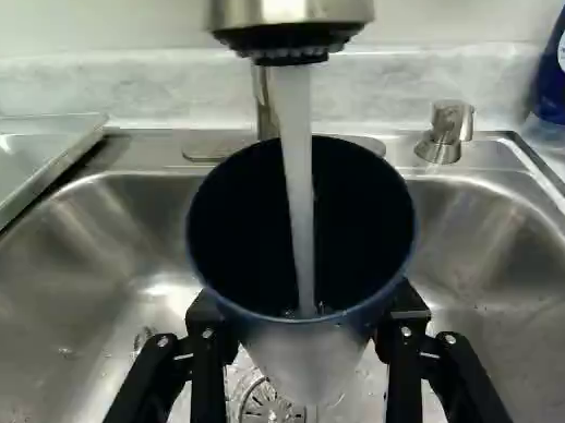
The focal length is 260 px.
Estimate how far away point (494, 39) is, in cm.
32.0
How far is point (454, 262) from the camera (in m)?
0.33
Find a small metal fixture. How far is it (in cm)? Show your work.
Pixel: (447, 133)
Opposite edges: (431, 125), (467, 141)
Apparent size = √((467 − 431)² + (141 − 125)²) = 39 px
True size ≈ 4.4 cm
Depth = focal length × true size / apparent size = 260 × 4.4 / 39 = 29.3 cm
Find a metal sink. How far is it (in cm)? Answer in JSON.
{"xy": [67, 264], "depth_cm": 30.7}
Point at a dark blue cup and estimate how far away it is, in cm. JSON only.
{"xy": [235, 221], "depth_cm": 12.9}
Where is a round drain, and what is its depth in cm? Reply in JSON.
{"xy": [271, 422], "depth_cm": 32.1}
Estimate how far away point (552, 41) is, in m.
0.27
